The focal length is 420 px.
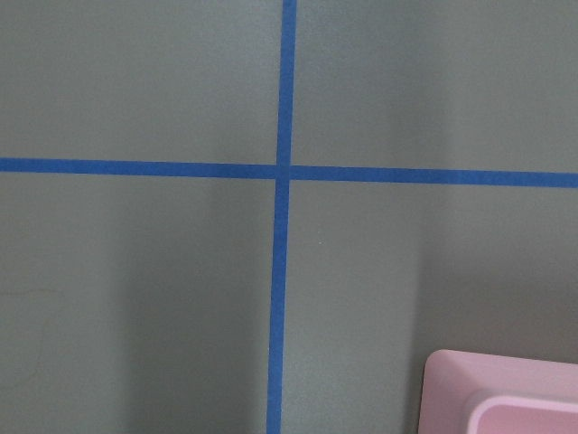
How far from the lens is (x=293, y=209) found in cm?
29.2

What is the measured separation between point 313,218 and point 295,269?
38mm

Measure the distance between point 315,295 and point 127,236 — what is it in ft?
0.456

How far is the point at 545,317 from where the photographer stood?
284 millimetres

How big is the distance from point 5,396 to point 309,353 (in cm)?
22.1

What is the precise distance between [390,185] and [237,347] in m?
0.156

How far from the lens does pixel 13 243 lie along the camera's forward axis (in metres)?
0.299

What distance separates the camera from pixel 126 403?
0.970 ft

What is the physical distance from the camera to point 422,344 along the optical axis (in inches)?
11.33

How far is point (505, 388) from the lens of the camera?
0.656 feet

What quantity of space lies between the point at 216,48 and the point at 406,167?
0.157 metres

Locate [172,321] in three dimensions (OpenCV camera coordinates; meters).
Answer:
(-0.083, 0.075, 0.295)

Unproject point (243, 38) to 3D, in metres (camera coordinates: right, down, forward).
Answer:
(-0.033, -0.124, 0.293)

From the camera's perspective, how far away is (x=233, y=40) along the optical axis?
0.293m

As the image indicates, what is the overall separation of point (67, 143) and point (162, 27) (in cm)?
10.6

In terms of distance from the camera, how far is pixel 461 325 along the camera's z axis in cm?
28.7

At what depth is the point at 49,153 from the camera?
0.978 feet

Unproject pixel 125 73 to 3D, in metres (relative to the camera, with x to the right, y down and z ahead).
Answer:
(-0.117, -0.101, 0.296)
